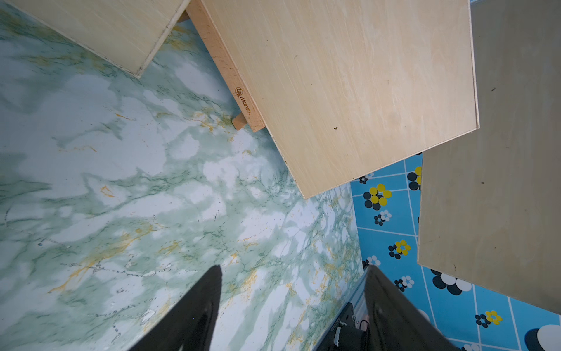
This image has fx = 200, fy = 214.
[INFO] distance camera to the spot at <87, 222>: 16.9 cm.
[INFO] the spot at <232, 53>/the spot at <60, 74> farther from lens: The spot at <232, 53>.
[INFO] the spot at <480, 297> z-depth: 56.4 cm.
